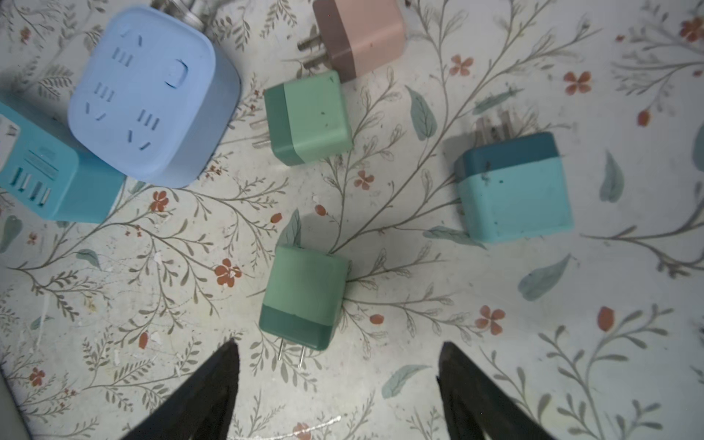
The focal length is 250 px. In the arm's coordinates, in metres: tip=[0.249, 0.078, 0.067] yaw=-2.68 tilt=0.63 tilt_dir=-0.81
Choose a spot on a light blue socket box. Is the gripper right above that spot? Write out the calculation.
Light blue socket box: pixel (512, 190)
Going straight down, the gripper lands at: (356, 314)
Gap right in the picture ≈ 0.078 m
Gap up in the picture ≈ 0.063 m
Picture right, in the arm's axes = (cos(yaw), sin(yaw)) = (cos(-2.68), sin(-2.68)) = (-0.895, -0.445)
Picture up, in the arm's axes = (-sin(yaw), cos(yaw)) = (0.445, -0.895)
Move = gap right × picture right + gap up × picture up = 0.078 × (-0.895, -0.445) + 0.063 × (0.445, -0.895) = (-0.042, -0.091) m
New position = tip + move = (0.249, 0.078) + (-0.042, -0.091) = (0.207, -0.013) m
Length of the move = √((-0.042)² + (-0.091)²) = 0.100 m
Lined up (within 0.02 m)? 0.100 ≥ 0.02, so no
